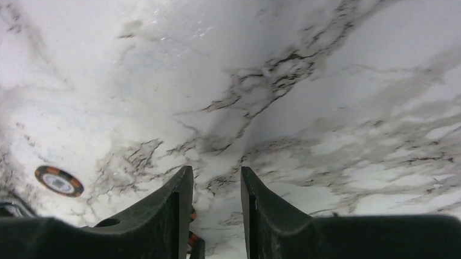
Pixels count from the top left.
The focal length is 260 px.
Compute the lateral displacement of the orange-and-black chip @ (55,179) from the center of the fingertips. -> Roughly 13.6 centimeters to the left for the orange-and-black chip @ (55,179).
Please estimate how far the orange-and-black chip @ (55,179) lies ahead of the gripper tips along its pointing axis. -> Around 3.0 centimeters forward.
